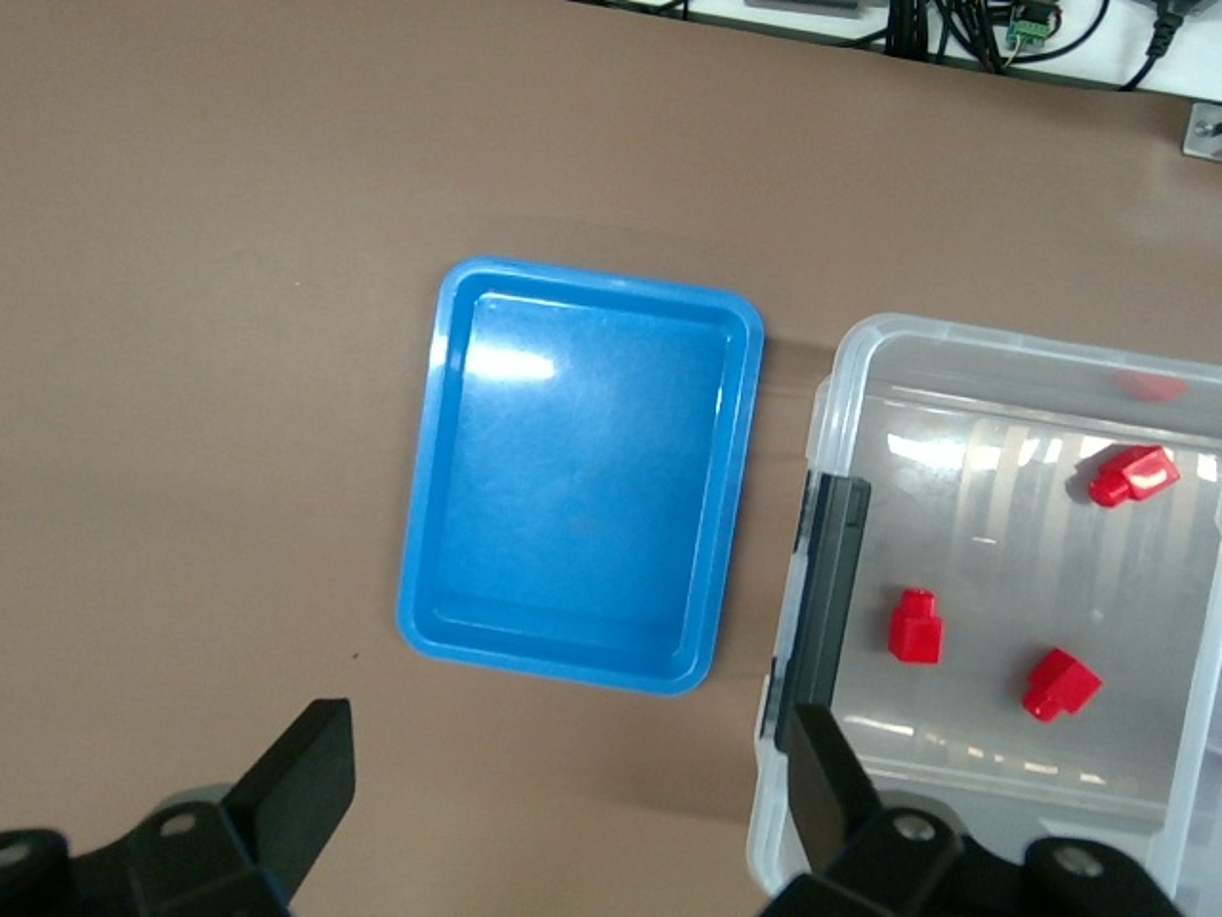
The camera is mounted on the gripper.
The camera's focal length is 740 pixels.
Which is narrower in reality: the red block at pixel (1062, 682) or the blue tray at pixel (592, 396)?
the red block
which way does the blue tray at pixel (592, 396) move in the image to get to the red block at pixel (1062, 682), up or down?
down
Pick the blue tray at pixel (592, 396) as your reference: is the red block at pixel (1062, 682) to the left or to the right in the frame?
right
